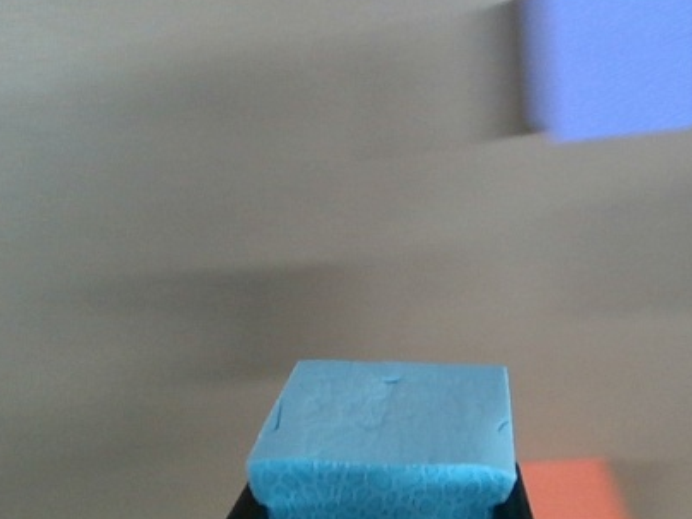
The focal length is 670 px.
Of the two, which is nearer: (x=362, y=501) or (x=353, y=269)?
(x=362, y=501)

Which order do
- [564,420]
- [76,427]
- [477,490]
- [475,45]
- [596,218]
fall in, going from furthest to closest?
[76,427] > [564,420] > [596,218] > [475,45] > [477,490]

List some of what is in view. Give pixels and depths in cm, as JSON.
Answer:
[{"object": "blue block", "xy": [377, 509], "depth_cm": 13.8}]

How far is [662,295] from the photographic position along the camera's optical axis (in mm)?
345

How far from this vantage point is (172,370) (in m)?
0.387

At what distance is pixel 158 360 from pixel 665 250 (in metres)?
0.284

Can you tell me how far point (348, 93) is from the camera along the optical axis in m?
0.322

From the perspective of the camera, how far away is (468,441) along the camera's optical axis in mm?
141

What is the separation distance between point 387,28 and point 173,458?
0.275 metres

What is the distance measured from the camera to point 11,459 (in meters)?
0.418

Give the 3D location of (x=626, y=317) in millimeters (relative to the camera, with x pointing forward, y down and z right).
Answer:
(351, 32, 155)

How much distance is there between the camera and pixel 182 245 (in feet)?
1.177

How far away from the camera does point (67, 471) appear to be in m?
0.418

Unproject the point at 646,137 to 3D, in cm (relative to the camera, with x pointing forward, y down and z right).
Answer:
(31.5, -6.1, 15.0)

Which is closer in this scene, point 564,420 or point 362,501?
point 362,501

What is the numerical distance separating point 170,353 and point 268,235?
3.60 inches

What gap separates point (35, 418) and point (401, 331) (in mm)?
219

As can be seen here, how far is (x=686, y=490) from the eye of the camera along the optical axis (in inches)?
15.33
